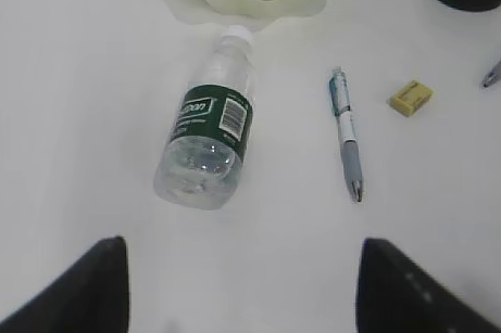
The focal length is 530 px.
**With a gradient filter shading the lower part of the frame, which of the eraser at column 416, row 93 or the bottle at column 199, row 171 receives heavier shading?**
the bottle

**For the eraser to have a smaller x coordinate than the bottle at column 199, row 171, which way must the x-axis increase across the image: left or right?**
left

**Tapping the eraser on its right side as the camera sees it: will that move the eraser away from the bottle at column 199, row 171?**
no

